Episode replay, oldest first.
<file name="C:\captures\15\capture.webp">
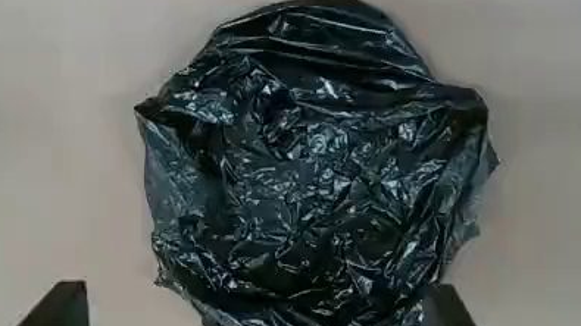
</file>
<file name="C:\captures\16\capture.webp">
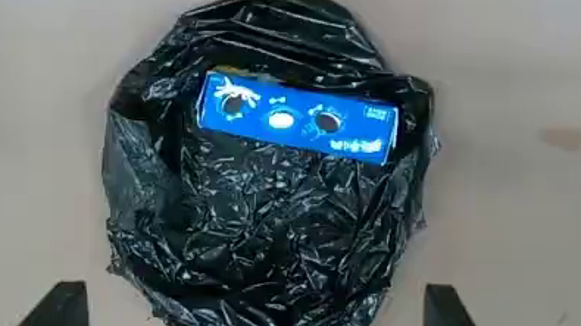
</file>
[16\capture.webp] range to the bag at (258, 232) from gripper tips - 44.6 centimetres
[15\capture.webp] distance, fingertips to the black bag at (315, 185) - 42.2 centimetres
